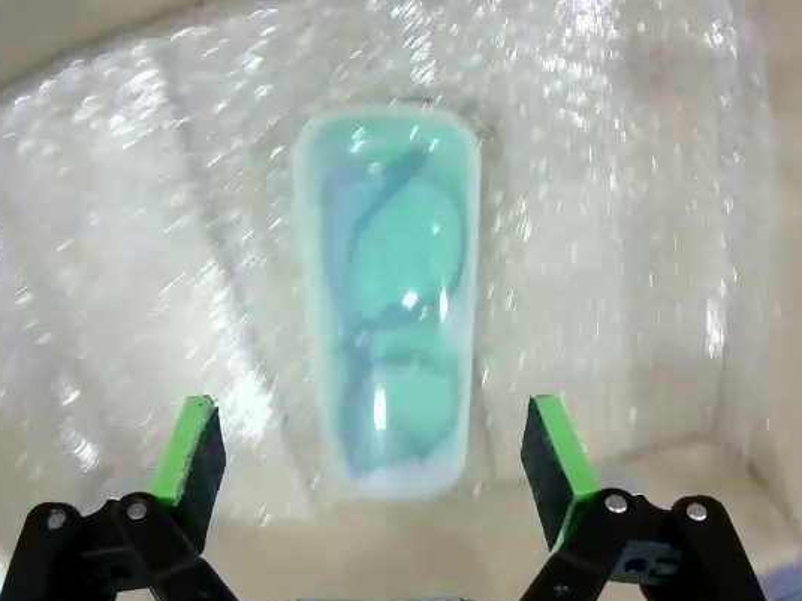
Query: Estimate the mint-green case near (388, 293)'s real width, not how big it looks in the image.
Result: Approximately 2.6 inches
